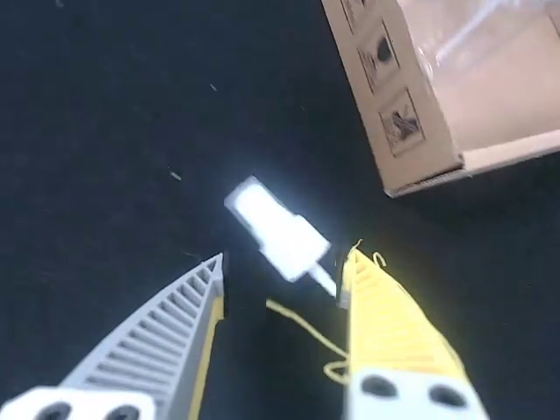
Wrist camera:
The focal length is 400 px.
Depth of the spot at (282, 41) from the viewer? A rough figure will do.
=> 0.20 m
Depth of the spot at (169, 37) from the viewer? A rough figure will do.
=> 0.19 m
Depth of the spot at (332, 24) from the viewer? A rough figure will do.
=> 0.20 m
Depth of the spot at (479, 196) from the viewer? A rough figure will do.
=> 0.21 m
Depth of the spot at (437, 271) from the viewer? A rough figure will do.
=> 0.19 m
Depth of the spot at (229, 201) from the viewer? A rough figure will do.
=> 0.18 m
